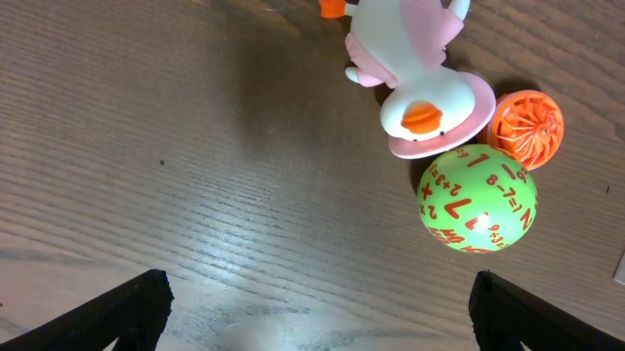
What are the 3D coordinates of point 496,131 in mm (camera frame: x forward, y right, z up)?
(200, 115, 28)

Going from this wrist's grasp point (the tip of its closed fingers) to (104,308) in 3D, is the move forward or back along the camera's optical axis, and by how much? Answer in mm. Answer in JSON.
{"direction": "back", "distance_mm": 26}

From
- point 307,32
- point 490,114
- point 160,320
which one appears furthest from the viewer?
point 307,32

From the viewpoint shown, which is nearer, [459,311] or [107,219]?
[107,219]

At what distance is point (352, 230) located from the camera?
22.6 centimetres

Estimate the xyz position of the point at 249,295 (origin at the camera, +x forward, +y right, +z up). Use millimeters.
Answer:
(226, -47, -86)

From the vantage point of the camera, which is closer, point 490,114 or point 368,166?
point 490,114

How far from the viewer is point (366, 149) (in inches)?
8.55

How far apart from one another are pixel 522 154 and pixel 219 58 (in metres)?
0.201

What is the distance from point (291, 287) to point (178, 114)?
14.1 centimetres

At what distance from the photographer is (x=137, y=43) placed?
193 mm

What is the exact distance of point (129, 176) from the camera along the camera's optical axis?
20.5cm

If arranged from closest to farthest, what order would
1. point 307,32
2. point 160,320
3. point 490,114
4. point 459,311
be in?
point 160,320 < point 490,114 < point 307,32 < point 459,311

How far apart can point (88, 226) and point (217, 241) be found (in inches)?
3.32

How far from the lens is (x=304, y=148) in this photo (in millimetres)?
213

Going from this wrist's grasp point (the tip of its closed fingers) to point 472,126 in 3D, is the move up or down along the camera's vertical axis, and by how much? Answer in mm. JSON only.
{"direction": "up", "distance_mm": 61}

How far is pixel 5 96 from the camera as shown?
0.625 feet

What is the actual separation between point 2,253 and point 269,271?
17.3 centimetres

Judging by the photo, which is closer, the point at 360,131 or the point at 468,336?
the point at 360,131

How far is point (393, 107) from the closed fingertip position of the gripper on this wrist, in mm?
119

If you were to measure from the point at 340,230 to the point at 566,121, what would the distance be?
183 mm

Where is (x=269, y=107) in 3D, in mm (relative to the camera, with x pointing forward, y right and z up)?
(207, -30, 44)

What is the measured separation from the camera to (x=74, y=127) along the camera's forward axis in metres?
0.197

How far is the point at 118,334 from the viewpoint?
7.3 cm

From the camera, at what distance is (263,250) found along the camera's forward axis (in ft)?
0.728

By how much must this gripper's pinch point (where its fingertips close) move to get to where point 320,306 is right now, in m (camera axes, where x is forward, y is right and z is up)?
(0.138, 0.006, -0.063)
